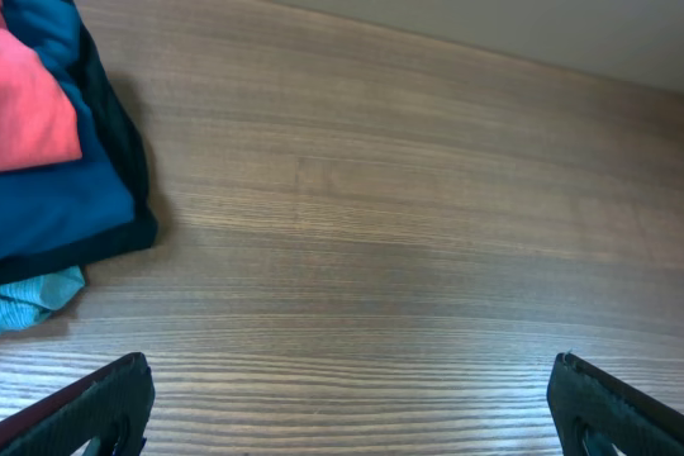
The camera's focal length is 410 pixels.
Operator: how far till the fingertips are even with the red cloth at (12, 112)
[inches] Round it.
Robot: About 7 inches.
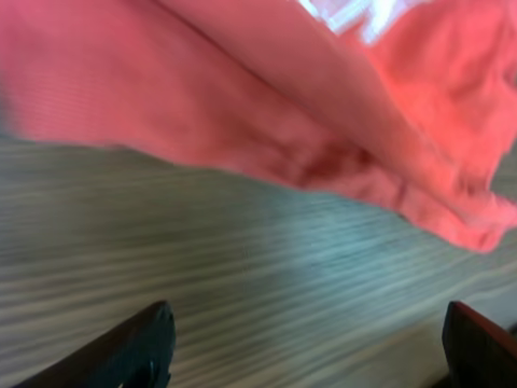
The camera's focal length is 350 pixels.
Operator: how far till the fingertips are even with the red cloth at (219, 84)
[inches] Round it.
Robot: About 3 inches.
